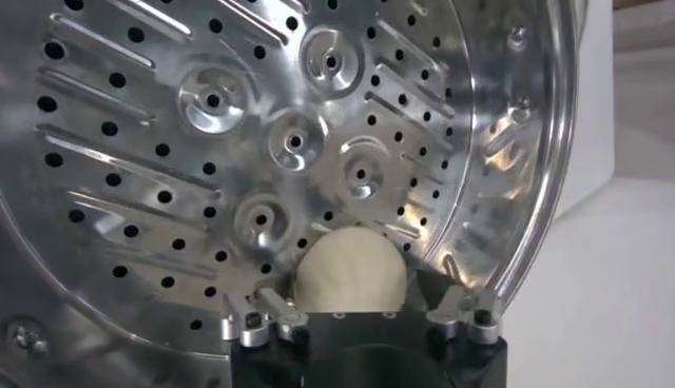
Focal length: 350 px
What depth does the camera see pixel 228,199 at (cm)? A rough figure will do. Answer in a sentence.
Answer: From the lens, pixel 228,199 is about 20 cm away.
Which of pixel 526,225 and pixel 102,46 is at the greater distance from the camera? Answer in a sentence.
Answer: Depth comparison of pixel 526,225 and pixel 102,46: the farther is pixel 526,225.
How far is pixel 130,159 from me, looking through this camera (cm)? A rough figure will do. Answer in a sentence.
Answer: The distance from the camera to pixel 130,159 is 18 cm.
What distance separates pixel 120,25 from the camera (cm)? A rough figure will do. Answer in a sentence.
Answer: From the viewpoint of this photo, pixel 120,25 is 16 cm away.
How far does the camera sit from pixel 176,361 (cm)? A rough figure will do. Answer in a sentence.
Answer: The distance from the camera to pixel 176,361 comes out to 23 cm.
